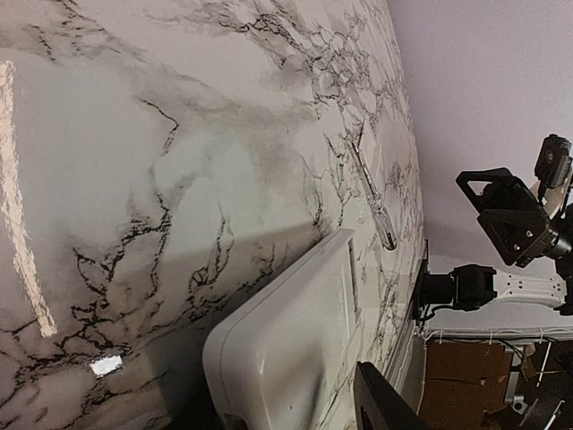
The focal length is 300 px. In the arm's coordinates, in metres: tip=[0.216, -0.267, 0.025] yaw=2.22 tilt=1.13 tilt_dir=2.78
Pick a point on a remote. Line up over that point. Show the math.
Remote: pixel (374, 199)
Where the gripper would land: (295, 378)
Error right in the picture ≈ 0.188 m
Error up in the picture ≈ 0.087 m
Picture right, in the arm's axes = (cos(yaw), sin(yaw)) = (cos(2.22), sin(2.22)) = (-0.605, 0.797)
Picture up, in the arm's axes = (-sin(yaw), cos(yaw)) = (-0.797, -0.605)
Move = error right * picture right + error up * picture up = 0.188 * (-0.605, 0.797) + 0.087 * (-0.797, -0.605) = (-0.183, 0.097) m
Target = tip + move = (0.216, -0.267) + (-0.183, 0.097) = (0.033, -0.170) m
Length of the move = sqrt((-0.183)^2 + 0.097^2) = 0.207 m
Lined up before the move (within 0.02 m)? 0.207 >= 0.02, so no
